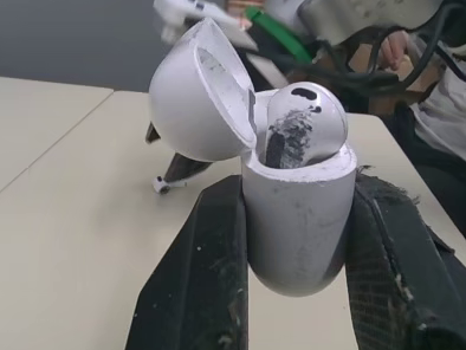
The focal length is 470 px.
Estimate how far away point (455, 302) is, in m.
0.061
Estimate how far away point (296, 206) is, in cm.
7.6
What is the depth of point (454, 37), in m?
0.335
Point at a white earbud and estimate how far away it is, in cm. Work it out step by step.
Location: (306, 131)
Endpoints: (305, 83), (305, 166)
Span in the image = 166 - 83 = 83 px
Physical span ≈ 1.5 cm
Distance from the camera = focal length × physical span / span in the image = 470 × 1.5 / 83 = 8.5 cm
